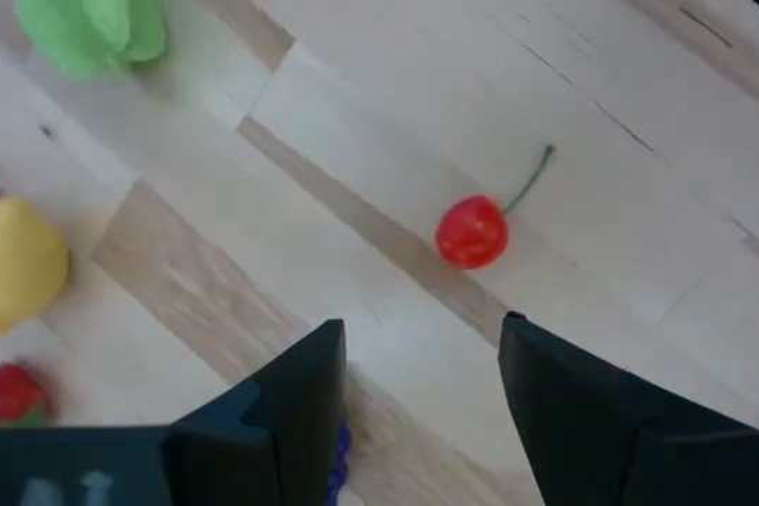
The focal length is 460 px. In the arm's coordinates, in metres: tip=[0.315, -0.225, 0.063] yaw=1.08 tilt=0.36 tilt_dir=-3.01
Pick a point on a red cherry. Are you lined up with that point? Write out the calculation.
Red cherry: pixel (470, 231)
Going straight down, the gripper lands at: (442, 296)
Gap right in the picture ≈ 0.010 m
Gap up in the picture ≈ 0.026 m
Picture right, in the arm's axes = (cos(yaw), sin(yaw)) = (cos(1.08), sin(1.08)) = (0.471, 0.882)
Picture up, in the arm's axes = (-sin(yaw), cos(yaw)) = (-0.882, 0.471)
Move = gap right × picture right + gap up × picture up = 0.010 × (0.471, 0.882) + 0.026 × (-0.882, 0.471) = (-0.018, 0.021) m
Target = tip + move = (0.315, -0.225) + (-0.018, 0.021) = (0.297, -0.204) m
Length of the move = √((-0.018)² + 0.021²) = 0.028 m
Lined up (within 0.02 m)? 0.028 ≥ 0.02, so no
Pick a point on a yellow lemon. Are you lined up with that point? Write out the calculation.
Yellow lemon: pixel (0, 260)
Going straight down, the gripper lands at: (442, 296)
Gap right in the picture ≈ -0.170 m
Gap up in the picture ≈ 0.015 m
Picture right, in the arm's axes = (cos(yaw), sin(yaw)) = (cos(1.08), sin(1.08)) = (0.471, 0.882)
Picture up, in the arm's axes = (-sin(yaw), cos(yaw)) = (-0.882, 0.471)
Move = gap right × picture right + gap up × picture up = -0.170 × (0.471, 0.882) + 0.015 × (-0.882, 0.471) = (-0.093, -0.143) m
Target = tip + move = (0.315, -0.225) + (-0.093, -0.143) = (0.222, -0.368) m
Length of the move = √((-0.093)² + (-0.143)²) = 0.171 m
Lined up (within 0.02 m)? 0.171 ≥ 0.02, so no
